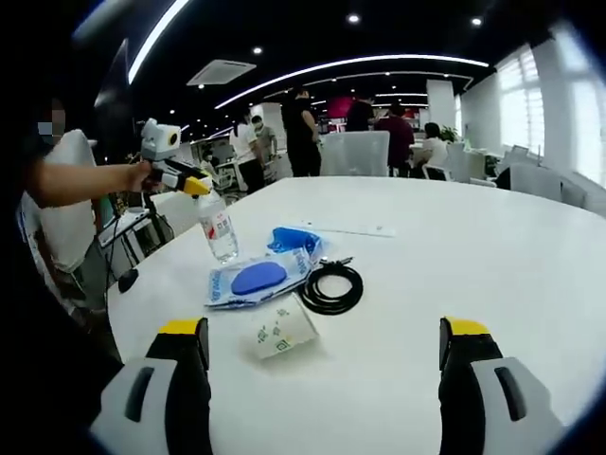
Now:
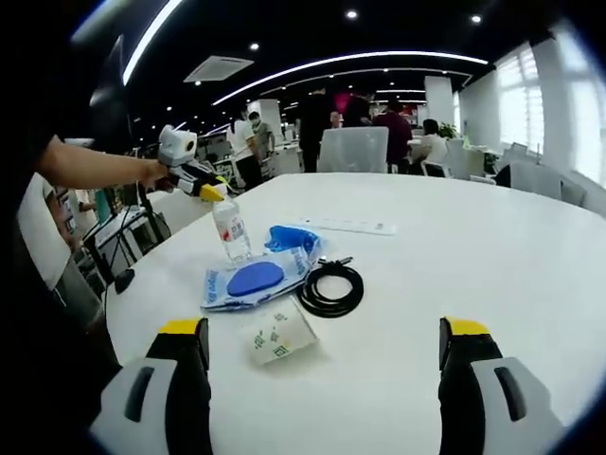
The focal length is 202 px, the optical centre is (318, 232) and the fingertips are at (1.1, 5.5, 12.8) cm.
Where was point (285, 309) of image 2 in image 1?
[287, 306]
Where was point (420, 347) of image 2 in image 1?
[419, 345]
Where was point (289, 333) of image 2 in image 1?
[290, 329]
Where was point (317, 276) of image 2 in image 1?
[318, 275]
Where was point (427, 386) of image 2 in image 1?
[427, 385]
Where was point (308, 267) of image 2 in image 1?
[309, 267]
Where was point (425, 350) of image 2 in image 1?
[424, 348]
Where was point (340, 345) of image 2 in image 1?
[340, 342]
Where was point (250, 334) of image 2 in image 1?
[253, 329]
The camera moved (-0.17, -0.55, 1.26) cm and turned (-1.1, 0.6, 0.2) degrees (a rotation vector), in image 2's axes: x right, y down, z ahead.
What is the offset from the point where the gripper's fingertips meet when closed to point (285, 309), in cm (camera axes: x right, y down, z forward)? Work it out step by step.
Match in image 1: (287, 306)
Lens distortion: small
With the camera's turn undone = (287, 306) rotated by (1.1, -0.6, -0.2) degrees = (285, 302)
Disparity in y = 302 - 309 = -7 px, too small to triangulate
Depth by eye: about 22.6 cm
Right of the camera: about -4.0 cm
Down from the camera: about 9.2 cm
Offset = (right, down, depth) - fingertips = (-4.0, 9.2, 22.6) - (1.1, 5.5, 12.8) = (-5.1, 3.7, 9.8) cm
Between the fingers? no
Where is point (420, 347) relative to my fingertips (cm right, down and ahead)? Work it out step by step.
Match in image 1: (419, 345)
Lens distortion: too large to triangulate
Depth by eye: about 21.6 cm
Right of the camera: about 13.9 cm
Down from the camera: about 15.7 cm
Offset = (right, down, depth) - fingertips = (13.9, 15.7, 21.6) - (1.1, 5.5, 12.8) = (12.8, 10.2, 8.8) cm
Between the fingers? no
